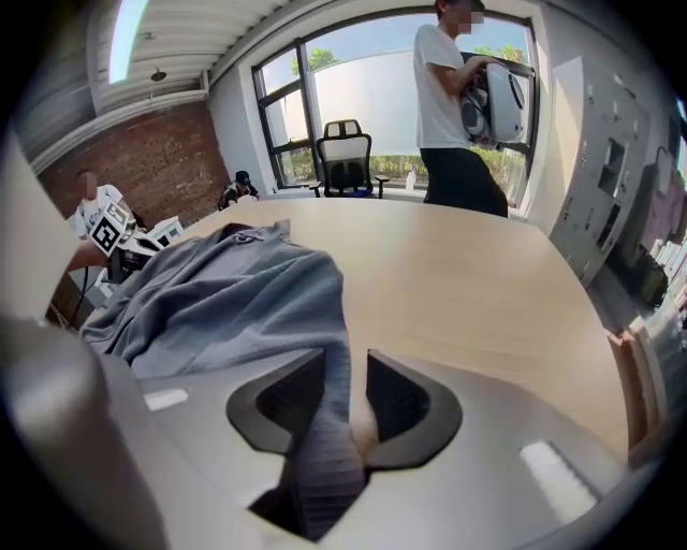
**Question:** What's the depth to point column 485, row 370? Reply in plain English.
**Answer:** The estimated depth of point column 485, row 370 from the camera is 8.8 cm.

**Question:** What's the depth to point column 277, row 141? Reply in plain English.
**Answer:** The estimated depth of point column 277, row 141 from the camera is 201.3 cm.

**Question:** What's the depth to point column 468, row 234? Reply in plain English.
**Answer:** The estimated depth of point column 468, row 234 from the camera is 22.2 cm.

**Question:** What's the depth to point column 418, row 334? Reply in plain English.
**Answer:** The estimated depth of point column 418, row 334 from the camera is 12.0 cm.

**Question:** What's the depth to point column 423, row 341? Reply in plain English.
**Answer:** The estimated depth of point column 423, row 341 from the camera is 11.5 cm.

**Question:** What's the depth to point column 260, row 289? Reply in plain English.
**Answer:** The estimated depth of point column 260, row 289 from the camera is 13.8 cm.

